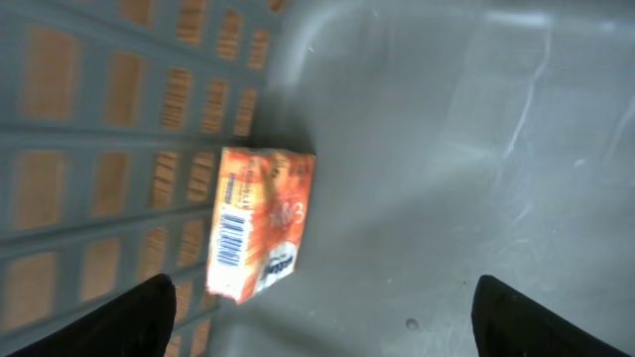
**Question:** The direction from the orange pack @ (265, 177) to the barcode @ (232, 232) in the image: down or up?
**Answer:** down

**Question:** is the robot's hand on the left or right of the orange pack @ (265, 177) in this shot?
**Answer:** right

**Question:** Is the gripper horizontally offset to the right of the barcode @ (232, 232)? Return a boolean.
**Answer:** true

**Question:** Would moving the gripper ahead by 2 centimetres carry its fingertips past the barcode @ (232, 232)? Return a boolean.
**Answer:** false

